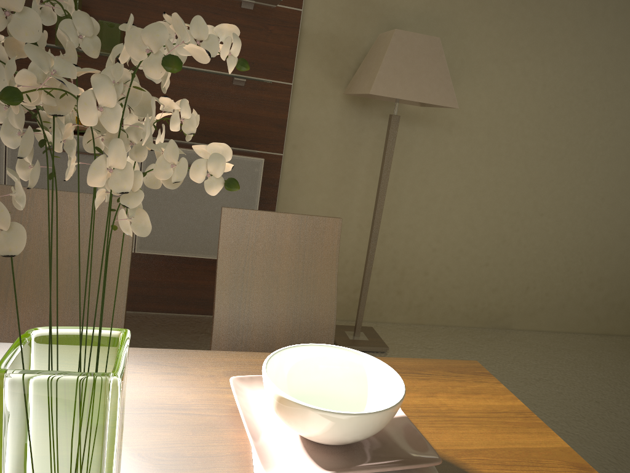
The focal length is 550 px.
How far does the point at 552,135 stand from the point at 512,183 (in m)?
0.41

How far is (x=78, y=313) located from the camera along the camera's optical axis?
140cm

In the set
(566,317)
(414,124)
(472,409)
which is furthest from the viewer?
(566,317)

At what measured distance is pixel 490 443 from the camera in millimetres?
959

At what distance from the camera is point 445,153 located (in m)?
3.50

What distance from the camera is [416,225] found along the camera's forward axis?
358cm

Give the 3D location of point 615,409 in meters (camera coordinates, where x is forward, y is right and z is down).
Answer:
(2.94, 1.62, 0.93)

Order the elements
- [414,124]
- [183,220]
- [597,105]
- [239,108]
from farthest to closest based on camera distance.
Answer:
1. [597,105]
2. [414,124]
3. [239,108]
4. [183,220]

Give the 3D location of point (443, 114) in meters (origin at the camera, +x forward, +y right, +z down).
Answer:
(3.43, 0.81, -0.77)

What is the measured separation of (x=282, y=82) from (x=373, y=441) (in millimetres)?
2563

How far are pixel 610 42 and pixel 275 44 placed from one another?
7.28ft

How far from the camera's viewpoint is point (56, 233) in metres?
0.53

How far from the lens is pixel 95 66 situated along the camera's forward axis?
9.50 ft

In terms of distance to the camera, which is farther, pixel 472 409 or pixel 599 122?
pixel 599 122

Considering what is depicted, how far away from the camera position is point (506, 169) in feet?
11.9

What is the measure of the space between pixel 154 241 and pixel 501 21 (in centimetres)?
246

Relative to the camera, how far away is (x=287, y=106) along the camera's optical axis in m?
3.17

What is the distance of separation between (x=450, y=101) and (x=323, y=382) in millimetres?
2210

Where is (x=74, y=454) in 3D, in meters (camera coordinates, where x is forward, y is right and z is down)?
(0.52, -0.23, 0.21)

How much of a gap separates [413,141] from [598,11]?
4.80 ft

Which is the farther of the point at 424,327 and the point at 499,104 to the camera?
the point at 424,327

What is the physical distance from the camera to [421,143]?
3.45 metres

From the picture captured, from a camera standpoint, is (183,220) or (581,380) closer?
(183,220)
